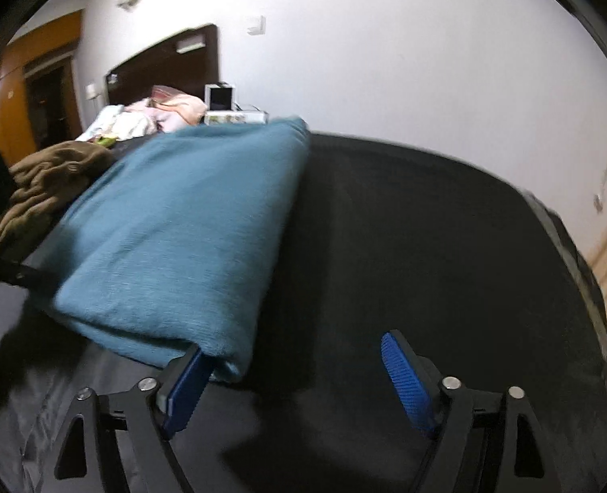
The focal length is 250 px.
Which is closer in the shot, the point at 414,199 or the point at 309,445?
the point at 309,445

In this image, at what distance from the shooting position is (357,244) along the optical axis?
0.657ft

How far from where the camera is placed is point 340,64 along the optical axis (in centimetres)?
75.0

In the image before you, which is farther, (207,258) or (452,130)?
(452,130)

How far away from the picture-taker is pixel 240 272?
116mm

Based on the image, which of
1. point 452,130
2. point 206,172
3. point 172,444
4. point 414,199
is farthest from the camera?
point 452,130

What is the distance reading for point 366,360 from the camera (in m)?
0.129

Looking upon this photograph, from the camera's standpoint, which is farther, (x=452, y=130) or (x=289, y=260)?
(x=452, y=130)

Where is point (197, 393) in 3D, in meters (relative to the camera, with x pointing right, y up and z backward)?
(-0.039, -0.054, -0.073)

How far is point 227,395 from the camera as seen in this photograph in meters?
0.109

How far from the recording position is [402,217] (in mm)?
235

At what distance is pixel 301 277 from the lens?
0.172 meters

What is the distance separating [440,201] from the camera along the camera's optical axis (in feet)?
0.899

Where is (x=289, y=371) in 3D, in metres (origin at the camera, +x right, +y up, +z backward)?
(-0.008, -0.068, -0.122)

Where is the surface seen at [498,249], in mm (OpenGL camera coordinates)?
(225, 2, -218)

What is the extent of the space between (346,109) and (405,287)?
2.965 ft

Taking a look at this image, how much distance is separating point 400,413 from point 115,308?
0.159m

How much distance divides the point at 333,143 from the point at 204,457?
0.432 m

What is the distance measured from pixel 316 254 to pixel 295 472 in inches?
5.89

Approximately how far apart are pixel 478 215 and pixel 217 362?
33.1cm

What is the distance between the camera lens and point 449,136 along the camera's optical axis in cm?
71.2

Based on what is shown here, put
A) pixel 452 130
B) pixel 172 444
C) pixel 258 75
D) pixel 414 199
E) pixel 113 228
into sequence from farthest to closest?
pixel 258 75
pixel 452 130
pixel 414 199
pixel 113 228
pixel 172 444

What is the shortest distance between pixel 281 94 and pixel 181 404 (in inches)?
45.13
